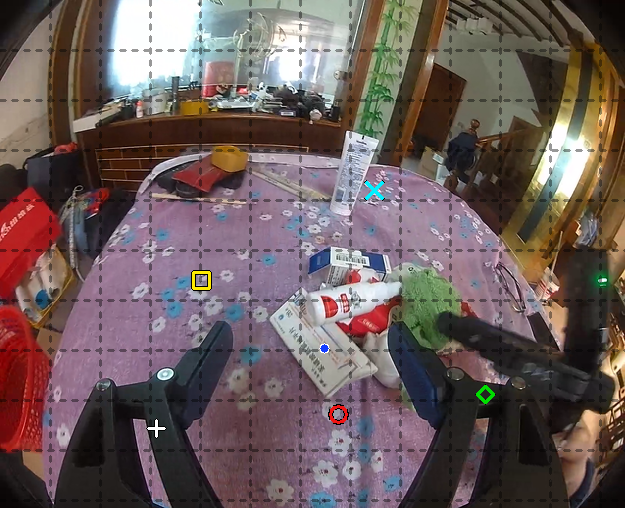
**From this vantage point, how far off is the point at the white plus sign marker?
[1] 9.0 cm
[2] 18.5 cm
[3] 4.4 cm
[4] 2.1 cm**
3

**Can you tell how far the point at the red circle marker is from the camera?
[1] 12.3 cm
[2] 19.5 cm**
2

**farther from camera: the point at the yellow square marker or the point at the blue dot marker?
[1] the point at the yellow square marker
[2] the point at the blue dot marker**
1

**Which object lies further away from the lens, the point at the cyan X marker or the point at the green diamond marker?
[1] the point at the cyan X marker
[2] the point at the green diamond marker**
1

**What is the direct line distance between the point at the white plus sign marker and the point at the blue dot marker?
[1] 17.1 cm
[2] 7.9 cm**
1

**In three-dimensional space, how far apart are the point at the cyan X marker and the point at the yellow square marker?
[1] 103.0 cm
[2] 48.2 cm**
2

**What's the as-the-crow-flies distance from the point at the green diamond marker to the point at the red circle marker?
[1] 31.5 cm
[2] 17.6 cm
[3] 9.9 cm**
2

